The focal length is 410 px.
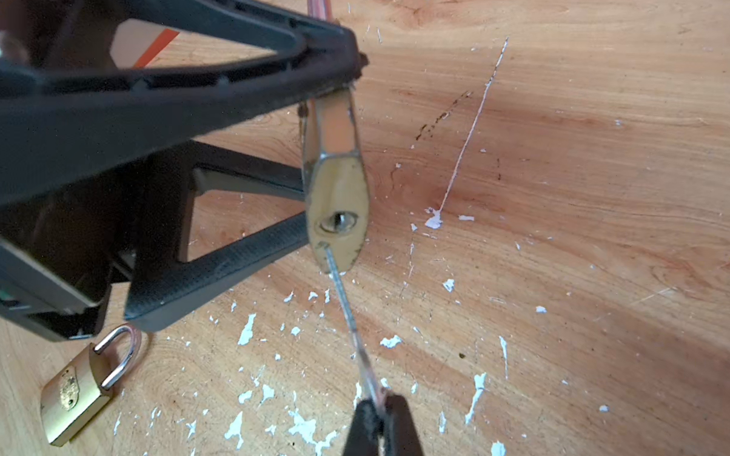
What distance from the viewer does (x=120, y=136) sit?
0.078 m

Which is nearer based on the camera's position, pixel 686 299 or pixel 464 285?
pixel 686 299

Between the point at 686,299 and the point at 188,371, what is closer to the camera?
the point at 686,299

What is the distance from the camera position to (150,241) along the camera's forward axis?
13.8 centimetres

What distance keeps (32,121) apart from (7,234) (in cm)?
3.1

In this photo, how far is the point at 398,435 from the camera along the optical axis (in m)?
0.083

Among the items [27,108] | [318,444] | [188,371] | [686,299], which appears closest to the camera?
[27,108]

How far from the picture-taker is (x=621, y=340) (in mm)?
190

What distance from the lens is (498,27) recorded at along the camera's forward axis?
339 mm

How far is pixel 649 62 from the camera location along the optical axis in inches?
10.19

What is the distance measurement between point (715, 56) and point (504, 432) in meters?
0.252

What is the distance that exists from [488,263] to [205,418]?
189 millimetres

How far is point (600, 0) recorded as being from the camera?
30.6cm

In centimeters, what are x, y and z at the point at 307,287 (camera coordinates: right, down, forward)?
(-3.8, 3.6, 27.9)

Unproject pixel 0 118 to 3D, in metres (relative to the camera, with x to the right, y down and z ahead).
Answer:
(-0.058, -0.017, 0.067)

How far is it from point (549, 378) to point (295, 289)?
16.2 centimetres

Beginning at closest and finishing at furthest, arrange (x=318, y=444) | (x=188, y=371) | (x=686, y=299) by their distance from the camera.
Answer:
(x=686, y=299) → (x=318, y=444) → (x=188, y=371)

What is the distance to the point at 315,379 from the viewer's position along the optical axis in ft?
0.800

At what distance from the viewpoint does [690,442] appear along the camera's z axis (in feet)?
0.540

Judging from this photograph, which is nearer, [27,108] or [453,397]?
[27,108]

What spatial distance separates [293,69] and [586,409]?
182 mm

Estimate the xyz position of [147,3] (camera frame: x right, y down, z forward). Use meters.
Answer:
(-0.053, -0.052, 0.098)

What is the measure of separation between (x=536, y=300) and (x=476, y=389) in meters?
0.053
